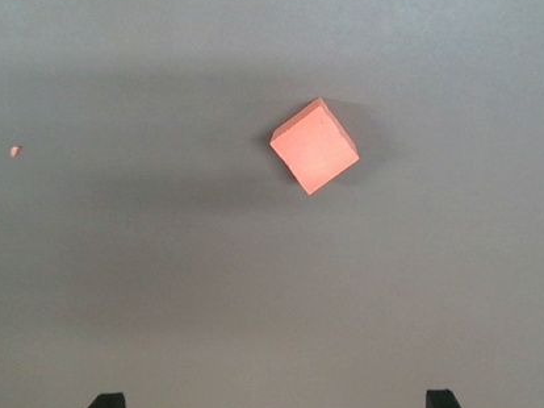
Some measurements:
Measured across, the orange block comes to 0.062 m.
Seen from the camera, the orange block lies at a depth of 0.478 m.
